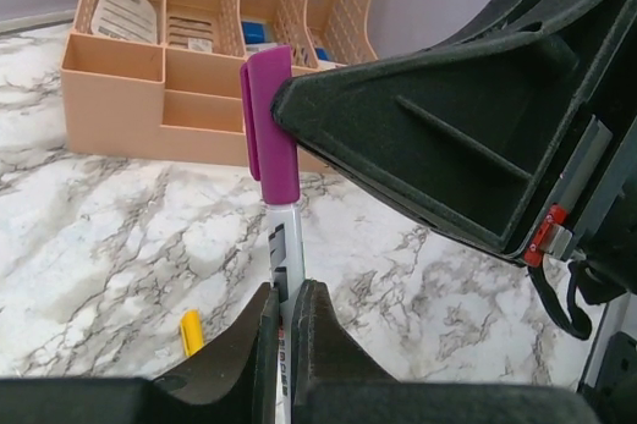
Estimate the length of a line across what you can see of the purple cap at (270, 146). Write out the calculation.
True span ≈ 4.1 cm
Edge pixels: (264, 51), (275, 204)
Span in pixels = sqrt((275 - 264)^2 + (204 - 51)^2) = 153 px
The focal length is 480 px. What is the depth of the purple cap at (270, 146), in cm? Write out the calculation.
Depth = focal length * true span / span in pixels = 480 * 4.1 / 153 = 12.9 cm
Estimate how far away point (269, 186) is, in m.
0.135
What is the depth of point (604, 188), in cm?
14.6
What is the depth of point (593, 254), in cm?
19.9
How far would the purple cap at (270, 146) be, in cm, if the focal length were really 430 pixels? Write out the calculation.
Depth = focal length * true span / span in pixels = 430 * 4.1 / 153 = 11.5 cm
